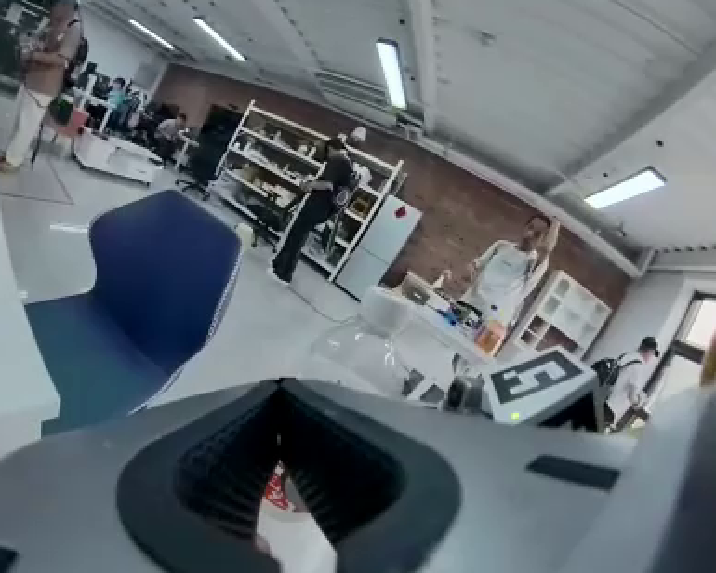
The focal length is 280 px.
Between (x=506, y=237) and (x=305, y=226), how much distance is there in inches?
120.01

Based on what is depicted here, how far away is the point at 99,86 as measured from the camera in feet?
7.924

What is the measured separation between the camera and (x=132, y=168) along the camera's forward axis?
97.45 inches

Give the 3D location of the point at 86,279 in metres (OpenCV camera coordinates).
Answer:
(-1.407, 0.018, 1.043)

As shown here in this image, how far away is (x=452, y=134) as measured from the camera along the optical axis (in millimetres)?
3936

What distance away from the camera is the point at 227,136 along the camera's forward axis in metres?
3.996

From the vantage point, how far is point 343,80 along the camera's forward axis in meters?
3.577

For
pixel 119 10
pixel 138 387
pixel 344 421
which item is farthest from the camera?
pixel 119 10

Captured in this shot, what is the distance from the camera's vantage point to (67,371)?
368mm

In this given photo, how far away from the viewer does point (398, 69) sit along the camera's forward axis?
235.0 cm

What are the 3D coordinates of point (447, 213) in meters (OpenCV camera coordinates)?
(1.351, -1.050, 4.192)

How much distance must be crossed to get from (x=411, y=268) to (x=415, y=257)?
0.573 ft

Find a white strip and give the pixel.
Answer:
[300,560]

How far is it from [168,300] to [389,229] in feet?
11.711

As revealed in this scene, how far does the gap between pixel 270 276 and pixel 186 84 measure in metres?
4.552

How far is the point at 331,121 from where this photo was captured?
161.79 inches

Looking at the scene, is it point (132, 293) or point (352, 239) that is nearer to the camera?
point (132, 293)

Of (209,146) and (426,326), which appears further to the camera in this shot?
(209,146)
